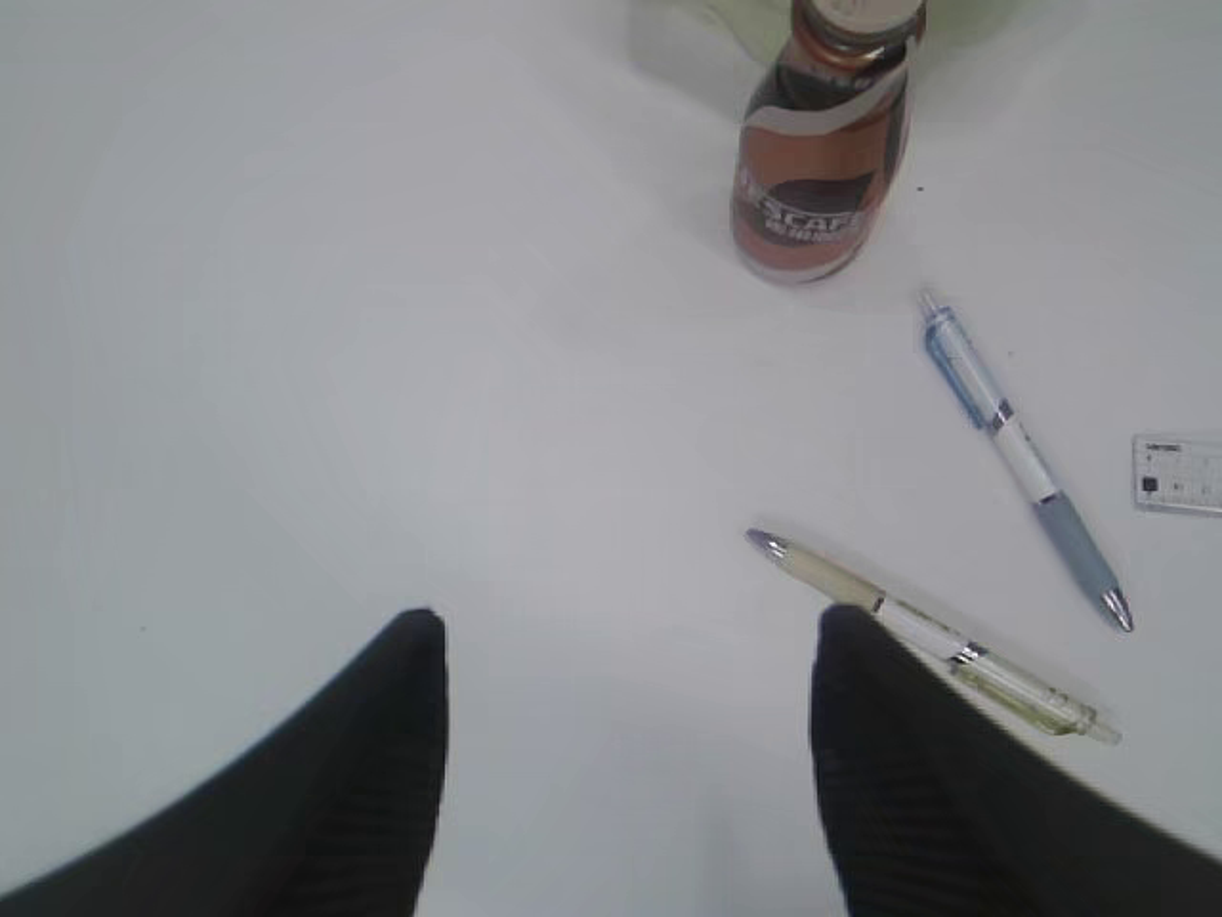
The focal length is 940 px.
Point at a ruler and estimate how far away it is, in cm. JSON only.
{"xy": [1177, 469], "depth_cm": 36.5}
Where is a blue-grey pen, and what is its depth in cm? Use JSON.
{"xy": [948, 344], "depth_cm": 37.1}
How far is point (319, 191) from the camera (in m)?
0.413
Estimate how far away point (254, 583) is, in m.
0.374
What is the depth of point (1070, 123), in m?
0.399
